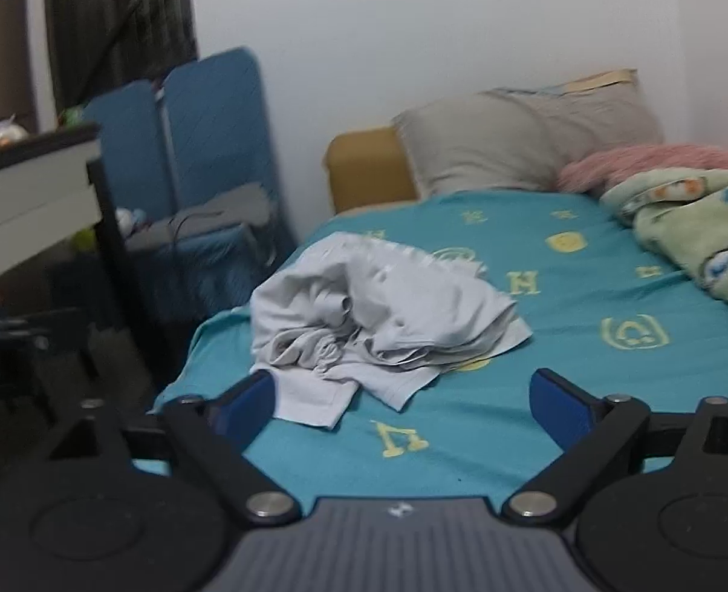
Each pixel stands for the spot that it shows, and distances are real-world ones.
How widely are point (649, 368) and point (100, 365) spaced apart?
1665 mm

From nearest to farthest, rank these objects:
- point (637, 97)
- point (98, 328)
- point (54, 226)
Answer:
point (54, 226) → point (637, 97) → point (98, 328)

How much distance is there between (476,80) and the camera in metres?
1.122

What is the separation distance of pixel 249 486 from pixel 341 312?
40.9 cm

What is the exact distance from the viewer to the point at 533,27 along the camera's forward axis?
3.347 ft

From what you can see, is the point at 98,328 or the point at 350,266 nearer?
the point at 350,266

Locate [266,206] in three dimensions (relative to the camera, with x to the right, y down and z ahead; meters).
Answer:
(-0.282, -0.253, 1.250)

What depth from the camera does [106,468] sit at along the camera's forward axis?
0.199 ft

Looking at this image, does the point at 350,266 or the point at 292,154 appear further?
the point at 292,154

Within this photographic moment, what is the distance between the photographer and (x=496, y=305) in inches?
18.61

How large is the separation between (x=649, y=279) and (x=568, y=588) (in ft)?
2.021

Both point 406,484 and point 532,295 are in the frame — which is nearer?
point 406,484

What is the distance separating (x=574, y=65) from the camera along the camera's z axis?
40.82 inches

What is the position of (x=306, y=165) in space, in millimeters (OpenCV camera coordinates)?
(-182, -403, 1355)

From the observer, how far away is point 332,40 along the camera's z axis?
116.6cm

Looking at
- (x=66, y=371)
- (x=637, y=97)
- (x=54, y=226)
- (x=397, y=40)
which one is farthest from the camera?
(x=66, y=371)

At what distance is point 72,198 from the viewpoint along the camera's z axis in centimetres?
70.1

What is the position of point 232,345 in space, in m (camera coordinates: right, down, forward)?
(-0.177, 0.067, 0.587)

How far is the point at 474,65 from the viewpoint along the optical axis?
43.58 inches

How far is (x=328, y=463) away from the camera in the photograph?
13.98 inches

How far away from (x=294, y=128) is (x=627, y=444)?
138.4 centimetres

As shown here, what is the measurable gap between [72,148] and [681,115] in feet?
5.073

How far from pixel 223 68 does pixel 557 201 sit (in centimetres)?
107.3
